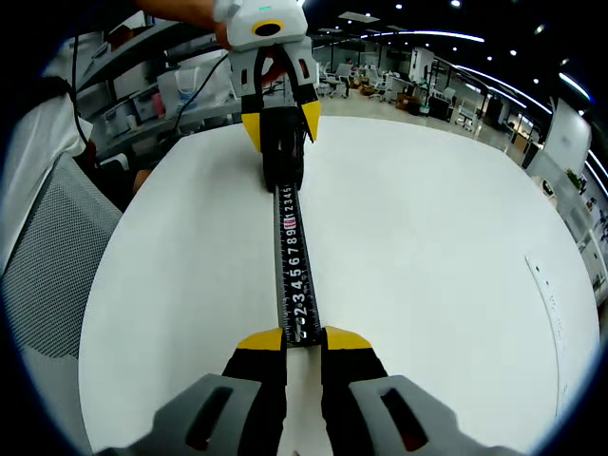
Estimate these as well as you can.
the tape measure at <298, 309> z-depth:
12.9 cm.
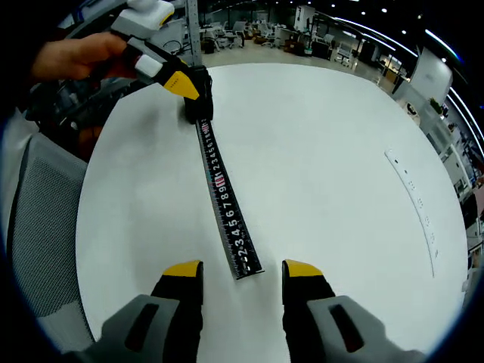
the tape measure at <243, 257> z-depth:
13.2 cm.
